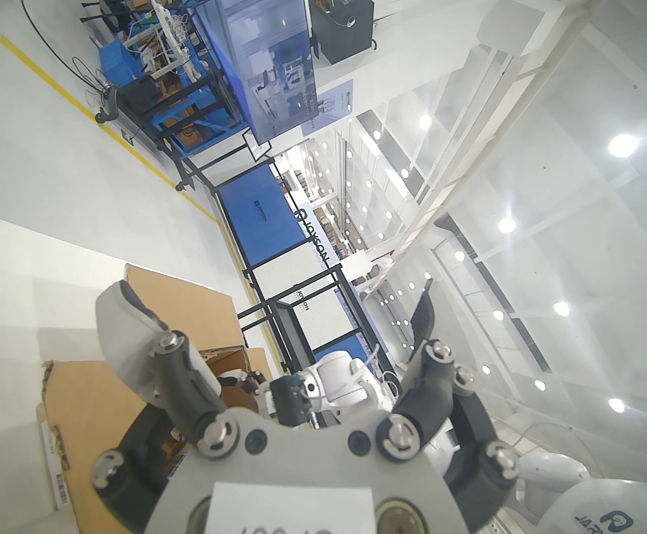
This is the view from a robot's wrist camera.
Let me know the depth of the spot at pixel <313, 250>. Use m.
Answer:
3.42 meters
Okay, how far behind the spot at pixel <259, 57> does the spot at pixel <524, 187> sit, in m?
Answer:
2.18 meters
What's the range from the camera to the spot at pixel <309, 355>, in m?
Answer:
1.27 meters
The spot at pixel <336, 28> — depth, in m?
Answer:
2.76 meters
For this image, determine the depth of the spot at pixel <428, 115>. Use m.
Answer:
4.52 meters
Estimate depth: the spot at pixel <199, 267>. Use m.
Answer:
2.30 meters
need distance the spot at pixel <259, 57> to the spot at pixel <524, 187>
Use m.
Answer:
4.85 meters
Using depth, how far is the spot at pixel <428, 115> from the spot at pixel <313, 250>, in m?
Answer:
3.69 meters
